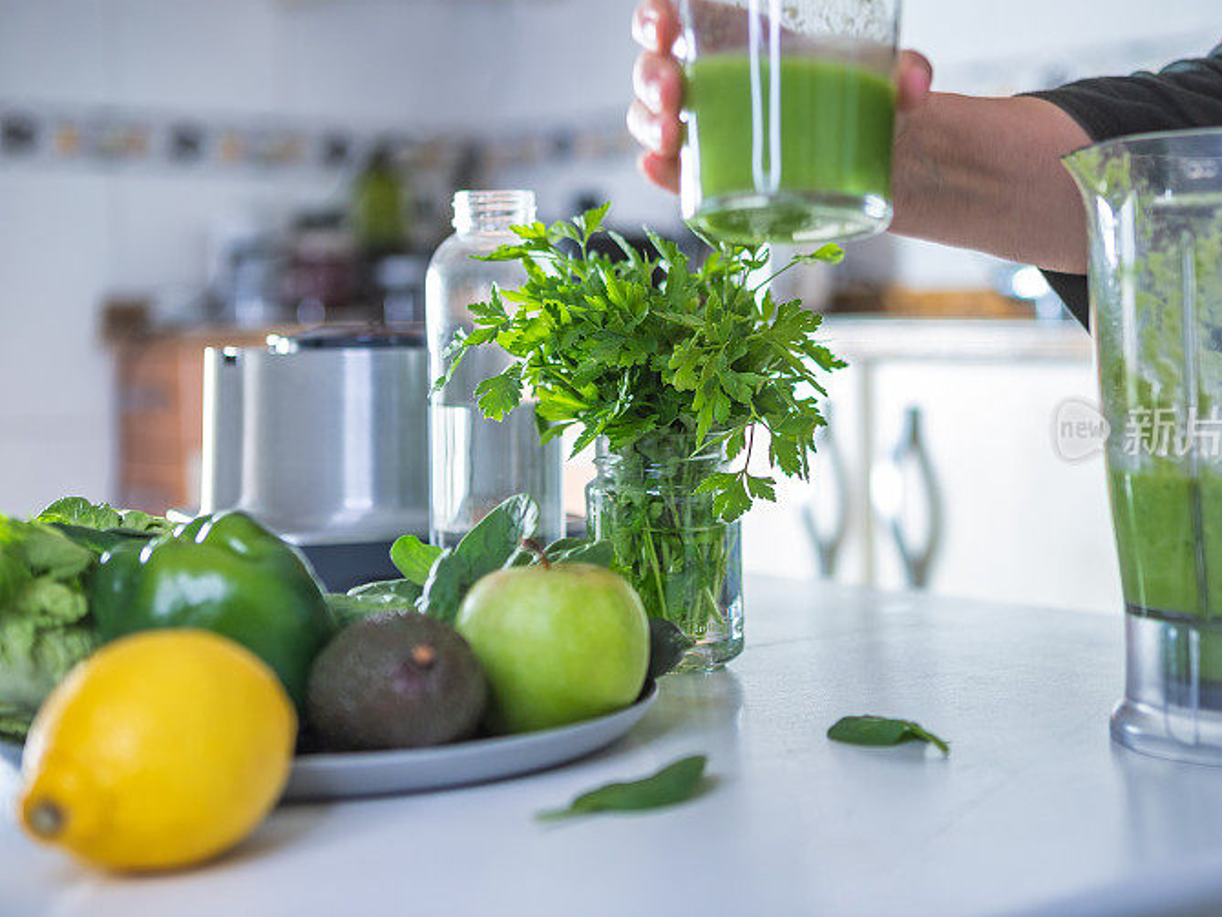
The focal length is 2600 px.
### Say the depth of the green apple @ (556, 643). A rough figure will do.
approx. 104 cm

### Check which of the glass vase with parsley @ (662, 399) and the green bell pepper @ (220, 592) is farther from the camera.
the glass vase with parsley

### Tell which is farther away: the clear glass bottle @ (455, 413) or the yellow lemon @ (158, 753).
the clear glass bottle

### Tell me how wide the green apple @ (556, 643) is. A rough figure will do.
approx. 8 cm

### How wide is the yellow lemon @ (158, 753), so I know how far to open the claw? A rough figure will do.
approx. 8 cm

### How long is the green bell pepper @ (220, 592)? A rough figure will do.
approx. 9 cm

### I'd like to know the width of the glass vase with parsley @ (662, 399). A rough figure will do.
approx. 21 cm

